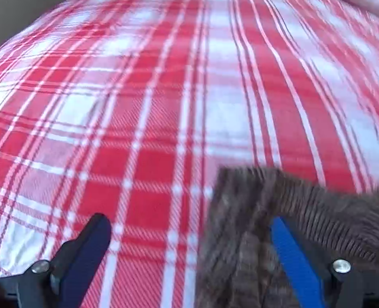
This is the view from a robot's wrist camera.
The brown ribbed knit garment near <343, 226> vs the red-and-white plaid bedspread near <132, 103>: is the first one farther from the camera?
Nope
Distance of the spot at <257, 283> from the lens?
12.5 cm
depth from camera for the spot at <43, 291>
5.5 cm
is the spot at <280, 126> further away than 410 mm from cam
Nope
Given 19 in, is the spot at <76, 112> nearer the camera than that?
Yep
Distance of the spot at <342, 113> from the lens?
24.5 cm
